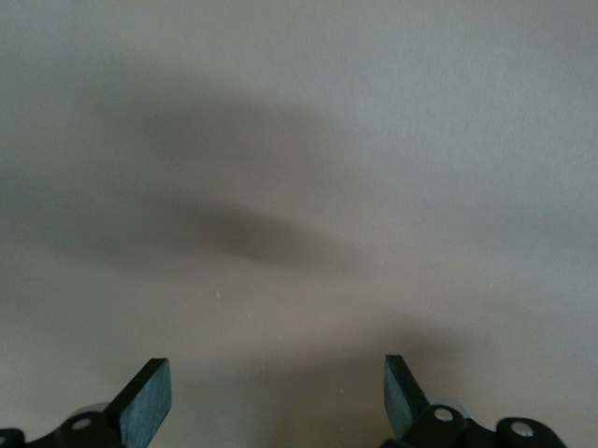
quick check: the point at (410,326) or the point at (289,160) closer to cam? The point at (289,160).
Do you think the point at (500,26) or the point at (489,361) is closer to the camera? The point at (500,26).
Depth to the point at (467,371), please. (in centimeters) 31.3 cm.
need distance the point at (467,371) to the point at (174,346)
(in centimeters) 25.6 cm.
